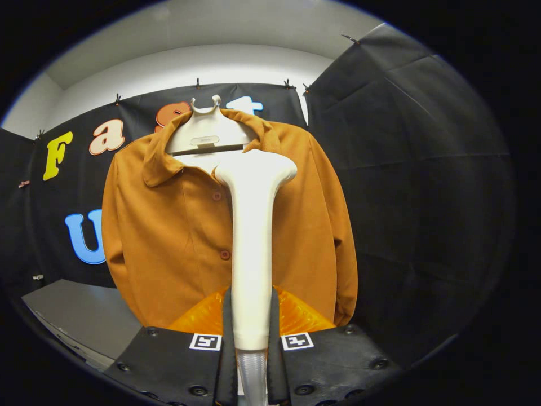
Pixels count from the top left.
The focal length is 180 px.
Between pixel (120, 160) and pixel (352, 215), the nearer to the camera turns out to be pixel (120, 160).
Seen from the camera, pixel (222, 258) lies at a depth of 251 millimetres.
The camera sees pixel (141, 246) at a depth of 232 millimetres.
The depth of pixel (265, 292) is 110 millimetres.
